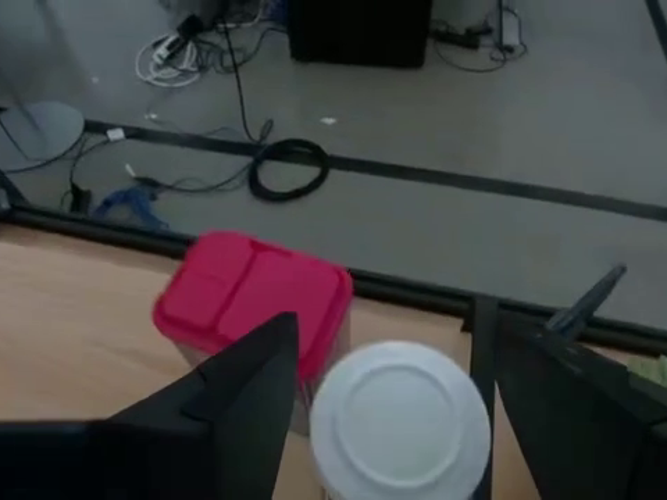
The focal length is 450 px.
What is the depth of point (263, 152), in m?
1.68
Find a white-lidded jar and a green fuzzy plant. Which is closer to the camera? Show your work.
White-lidded jar: pixel (399, 415), depth ≈ 11.4 cm
Green fuzzy plant: pixel (664, 370), depth ≈ 26.8 cm
Depths: 11.4 < 26.8
Answer: white-lidded jar
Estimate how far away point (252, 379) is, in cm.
7.0
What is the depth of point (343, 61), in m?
2.07
